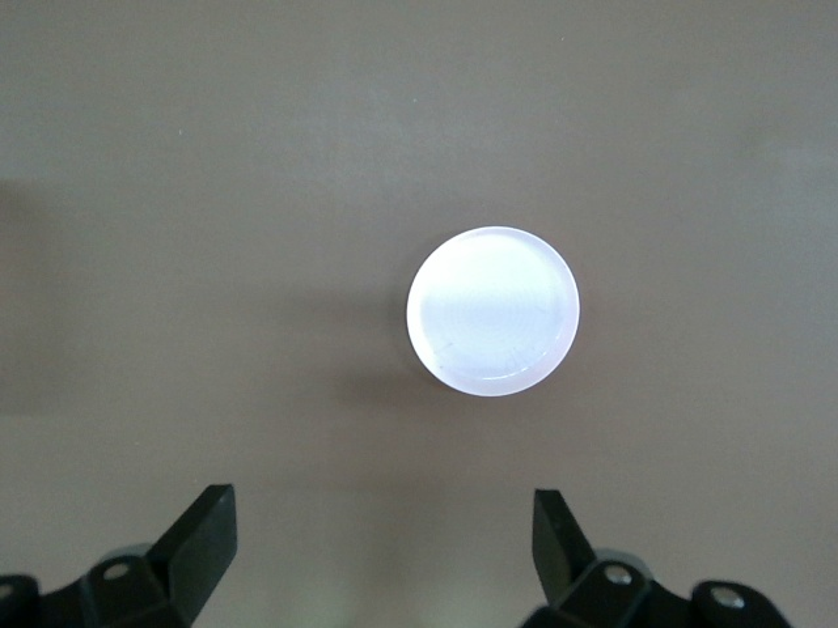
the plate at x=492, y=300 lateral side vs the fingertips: right
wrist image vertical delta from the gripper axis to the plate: up by 0.03 metres
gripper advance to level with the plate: 0.40 metres
